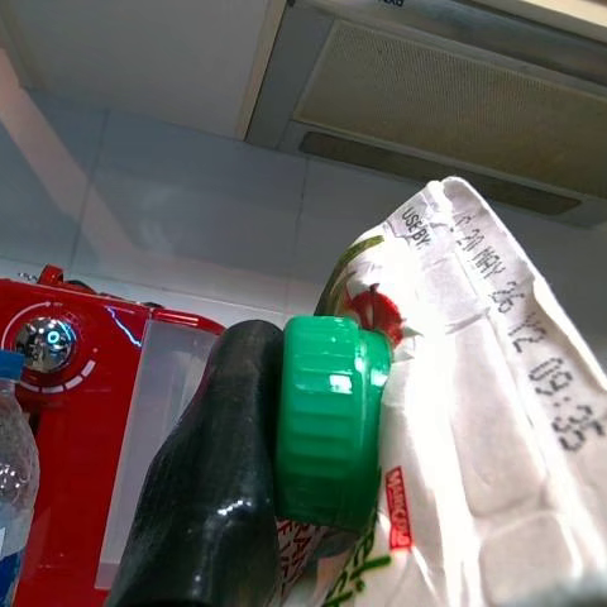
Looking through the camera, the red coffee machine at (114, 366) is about 16 inches away.
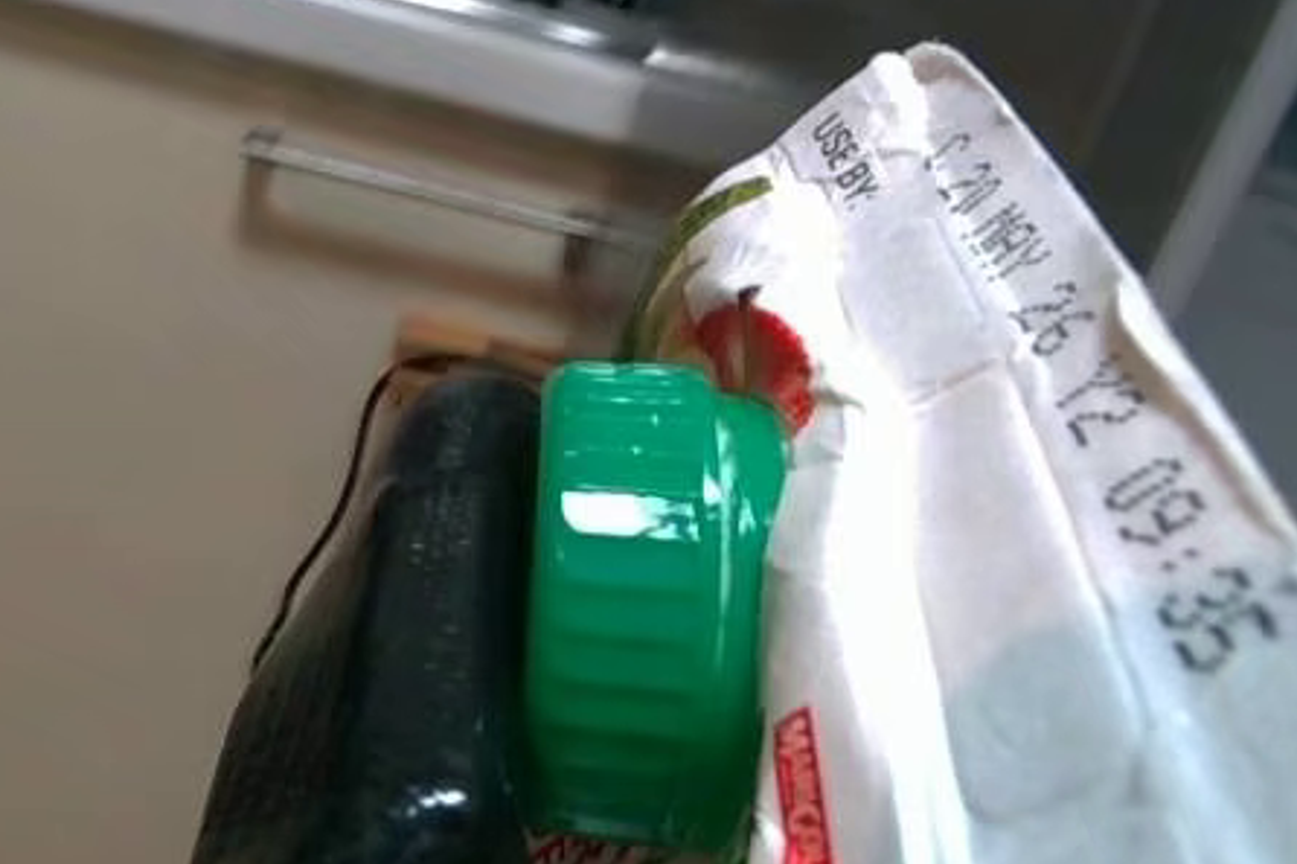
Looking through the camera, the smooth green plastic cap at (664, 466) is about 3 inches away.
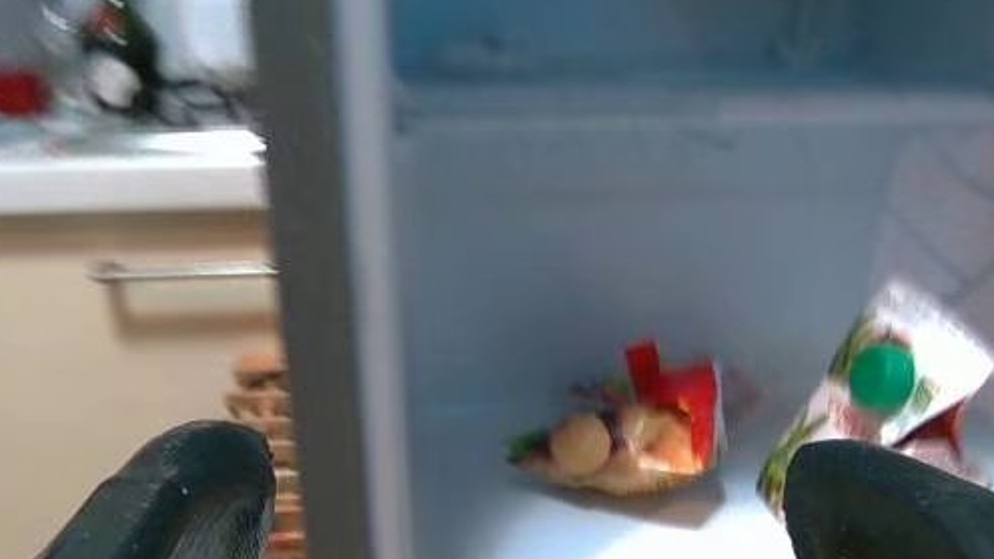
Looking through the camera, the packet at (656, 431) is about 15 inches away.
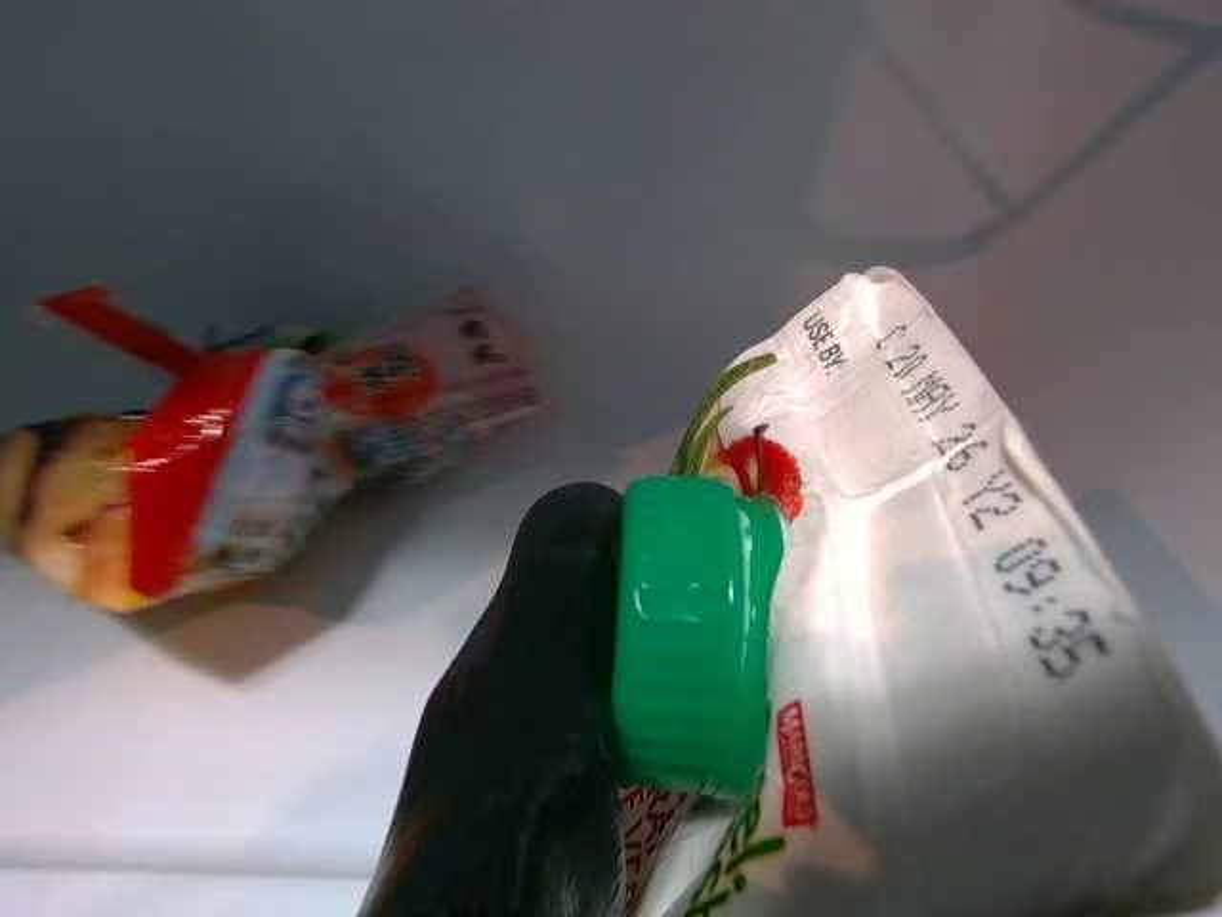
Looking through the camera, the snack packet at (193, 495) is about 6 inches away.
